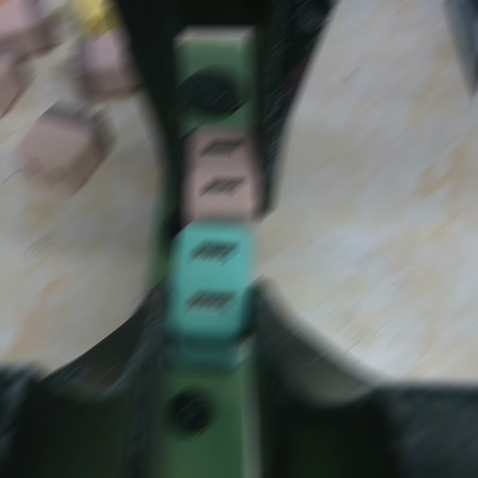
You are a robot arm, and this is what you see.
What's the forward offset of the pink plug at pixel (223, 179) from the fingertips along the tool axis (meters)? 0.035 meters.
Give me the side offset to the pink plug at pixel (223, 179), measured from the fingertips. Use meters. Right: 0.004 meters.
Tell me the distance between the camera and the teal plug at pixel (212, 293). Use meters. 0.136 meters.
